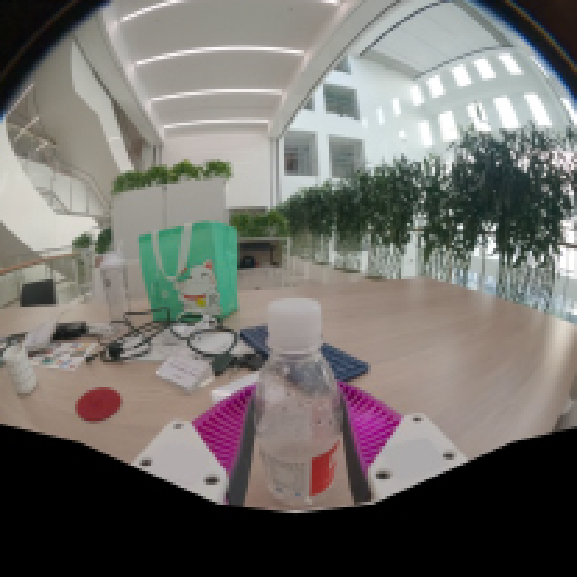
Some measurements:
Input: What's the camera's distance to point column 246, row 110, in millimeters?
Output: 5663 mm or so.
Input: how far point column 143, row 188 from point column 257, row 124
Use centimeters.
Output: Roughly 596 cm.
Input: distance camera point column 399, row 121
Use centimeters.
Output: Close to 397 cm.
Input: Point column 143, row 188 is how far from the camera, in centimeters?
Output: It's roughly 237 cm from the lens.
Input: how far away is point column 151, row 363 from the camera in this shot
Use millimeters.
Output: Roughly 384 mm from the viewpoint.
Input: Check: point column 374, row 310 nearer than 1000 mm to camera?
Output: Yes
